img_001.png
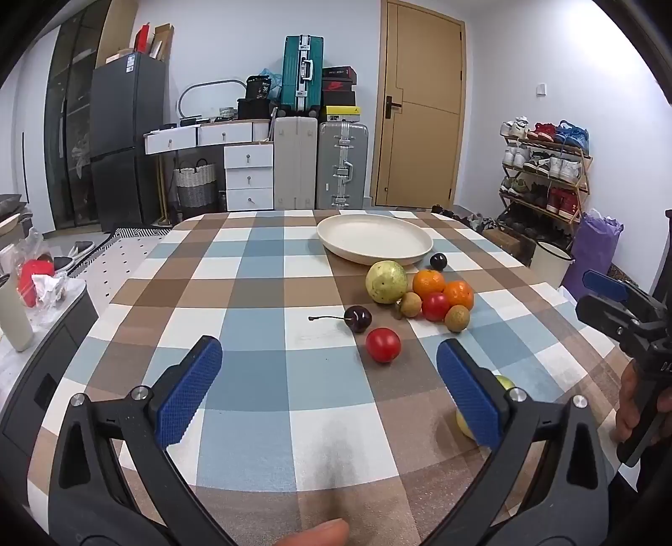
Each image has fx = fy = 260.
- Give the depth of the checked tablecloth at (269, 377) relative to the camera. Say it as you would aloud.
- twenty centimetres
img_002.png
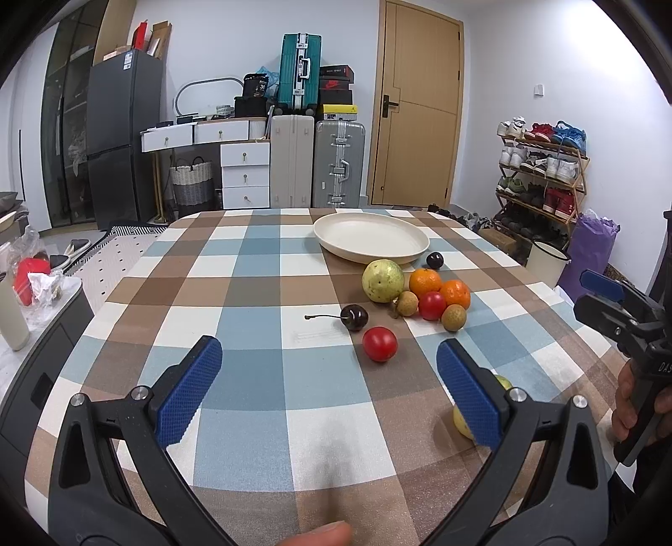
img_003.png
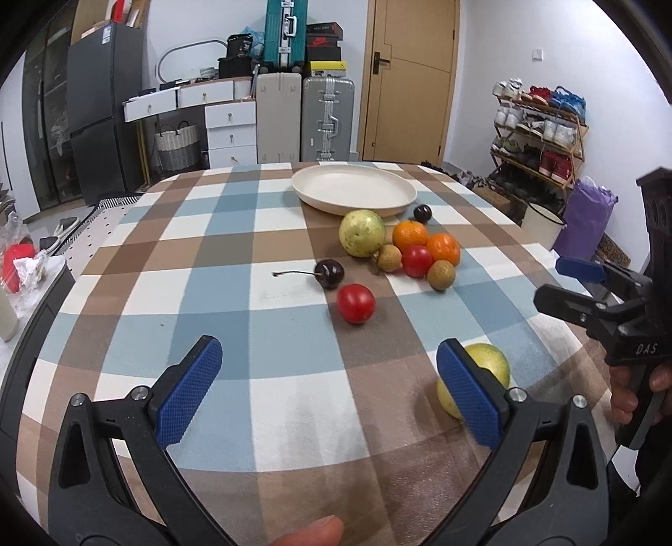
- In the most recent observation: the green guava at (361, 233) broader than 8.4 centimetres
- no
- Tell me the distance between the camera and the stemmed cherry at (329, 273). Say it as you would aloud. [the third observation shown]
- twenty-three centimetres
